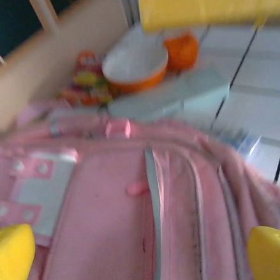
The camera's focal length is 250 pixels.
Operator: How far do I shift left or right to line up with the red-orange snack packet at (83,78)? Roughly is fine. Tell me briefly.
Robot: Maybe 105 millimeters to the left.
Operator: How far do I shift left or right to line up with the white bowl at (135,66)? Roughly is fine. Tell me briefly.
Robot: Maybe 6 millimeters to the left.
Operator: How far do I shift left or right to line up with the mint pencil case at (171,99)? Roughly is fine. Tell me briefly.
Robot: Maybe 53 millimeters to the right.
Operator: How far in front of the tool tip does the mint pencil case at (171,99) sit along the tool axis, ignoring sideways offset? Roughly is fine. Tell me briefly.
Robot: Still 323 millimeters.
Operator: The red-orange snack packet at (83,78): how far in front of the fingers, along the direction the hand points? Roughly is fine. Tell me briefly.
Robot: Approximately 419 millimeters.
